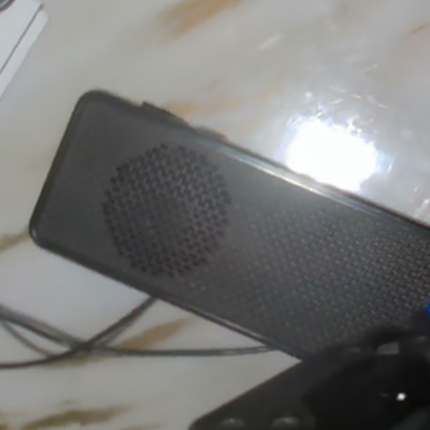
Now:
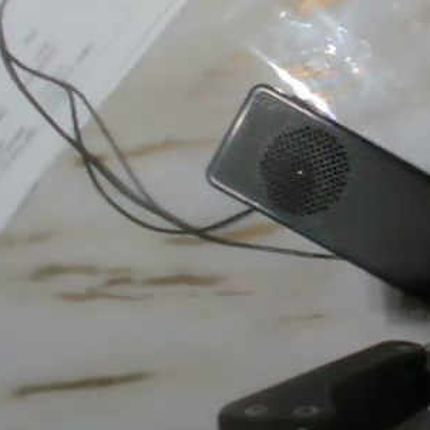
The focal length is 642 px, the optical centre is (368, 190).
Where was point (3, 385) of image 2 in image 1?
out of view
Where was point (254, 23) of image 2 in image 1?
[122, 57]
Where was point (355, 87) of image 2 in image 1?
[264, 118]
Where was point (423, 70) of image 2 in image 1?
[351, 81]
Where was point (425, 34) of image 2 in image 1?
[345, 34]
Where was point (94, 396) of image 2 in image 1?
out of view
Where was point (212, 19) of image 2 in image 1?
[69, 61]
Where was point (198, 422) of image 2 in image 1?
out of view
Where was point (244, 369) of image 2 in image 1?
out of view
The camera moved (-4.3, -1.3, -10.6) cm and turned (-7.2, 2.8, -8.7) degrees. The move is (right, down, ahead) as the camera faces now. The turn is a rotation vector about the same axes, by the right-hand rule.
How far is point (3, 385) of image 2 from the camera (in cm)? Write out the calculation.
Match in image 1: out of view, so can't triangulate
Depth ≈ 40.4 cm
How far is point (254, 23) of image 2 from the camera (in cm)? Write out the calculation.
Match in image 1: (122, 57)
Lens distortion: small
Without the rotation = (122, 57) rotated by (7.2, -2.8, 8.7) degrees = (106, -74)
Disparity in x = 106 - 254 = -148 px
Pixels from centre = 106 - 368 = -262 px
Depth = (focal length · move right - pixels from centre · move ahead) / disparity = (642 · (-4.3) - (-262) · (-10.6)) / (-148) = (-2760.6 - 2777.2) / (-148) = -5537.8 / (-148) = 37.4 cm
